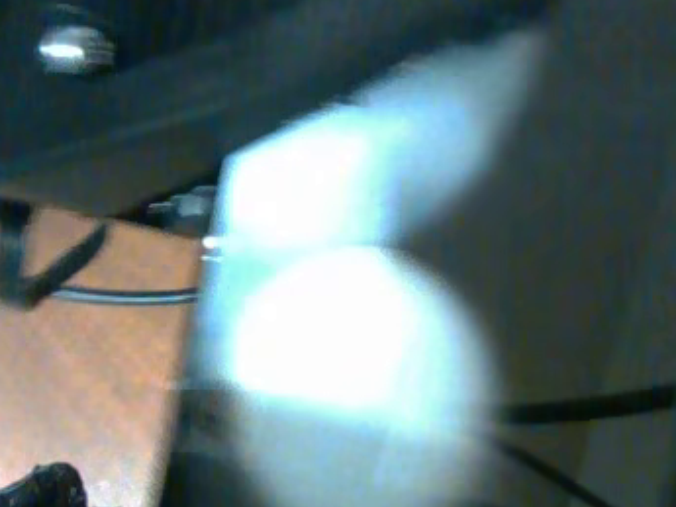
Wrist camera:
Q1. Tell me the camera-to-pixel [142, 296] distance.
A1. Maybe 39.2 cm.

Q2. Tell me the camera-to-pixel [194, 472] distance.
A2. Maybe 8.5 cm.

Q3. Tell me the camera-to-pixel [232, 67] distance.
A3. Maybe 8.1 cm.

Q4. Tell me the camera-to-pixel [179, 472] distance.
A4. Maybe 8.7 cm.

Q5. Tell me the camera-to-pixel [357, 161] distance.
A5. Maybe 8.0 cm.

